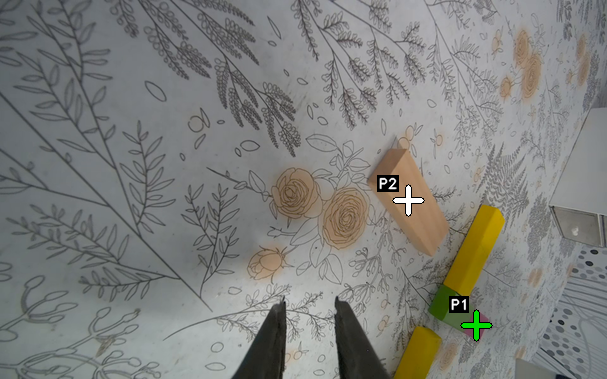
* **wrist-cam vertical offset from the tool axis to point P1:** down 161 millimeters
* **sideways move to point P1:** right 203 millimeters
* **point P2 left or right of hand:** right
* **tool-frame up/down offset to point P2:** up 16 millimeters
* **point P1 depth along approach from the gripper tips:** 95 millimeters
